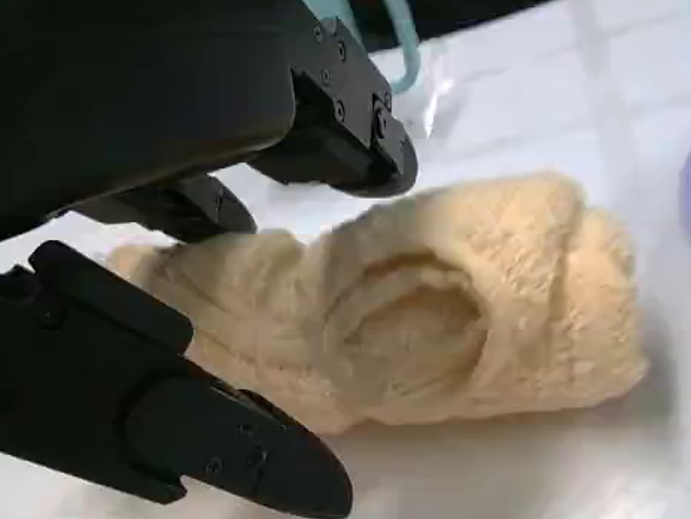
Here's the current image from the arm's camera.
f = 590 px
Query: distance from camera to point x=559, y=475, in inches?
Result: 5.6 inches
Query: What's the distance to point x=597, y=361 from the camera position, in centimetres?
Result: 12.9 centimetres
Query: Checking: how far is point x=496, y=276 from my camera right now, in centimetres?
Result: 12.2 centimetres
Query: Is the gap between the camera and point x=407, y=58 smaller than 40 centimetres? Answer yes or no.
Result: yes
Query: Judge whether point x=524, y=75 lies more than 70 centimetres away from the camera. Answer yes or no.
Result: no
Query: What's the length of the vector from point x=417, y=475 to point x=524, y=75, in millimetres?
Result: 249 millimetres
